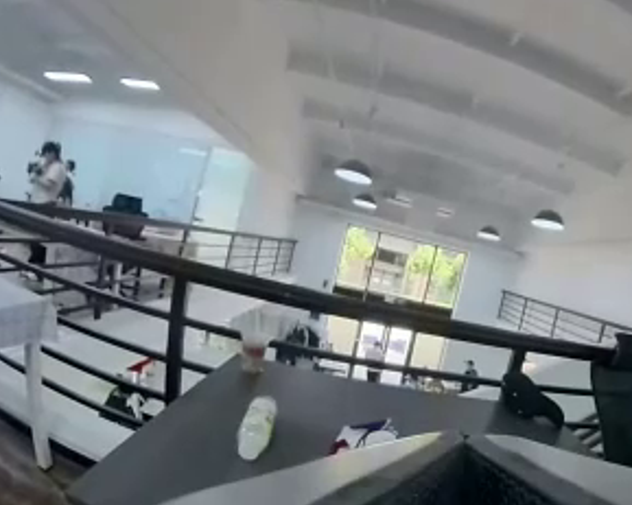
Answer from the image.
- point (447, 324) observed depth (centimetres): 120.6
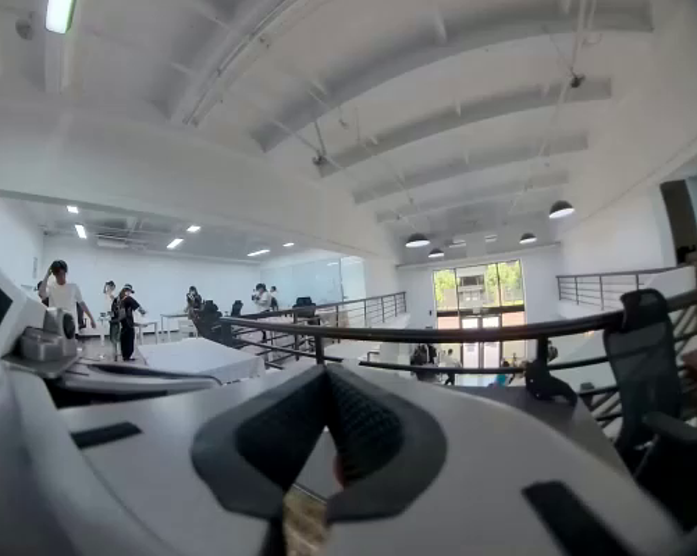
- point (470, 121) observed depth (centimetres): 257.7
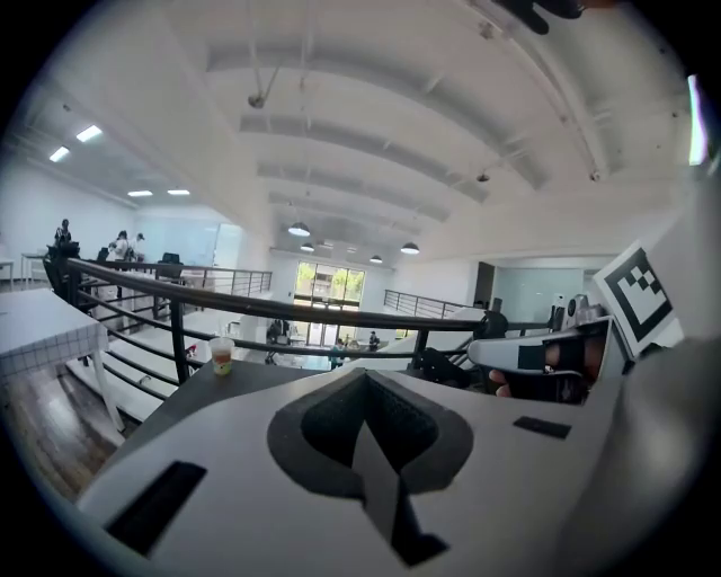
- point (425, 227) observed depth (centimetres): 578.4
